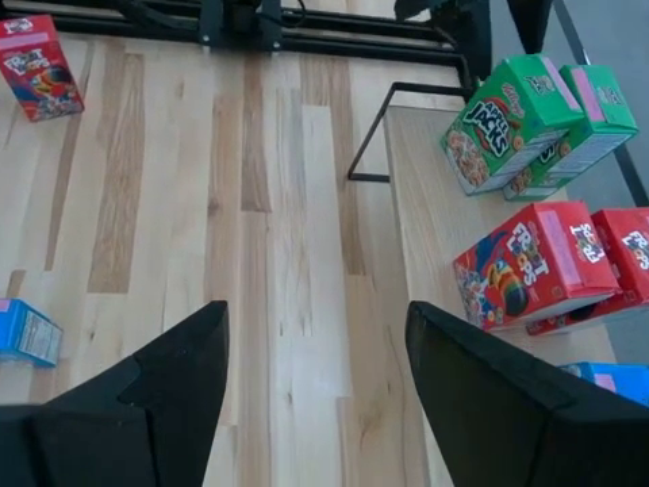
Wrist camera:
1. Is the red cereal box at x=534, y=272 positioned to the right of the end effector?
yes
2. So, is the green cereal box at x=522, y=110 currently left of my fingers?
no
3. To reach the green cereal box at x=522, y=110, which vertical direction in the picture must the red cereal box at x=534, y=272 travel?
up
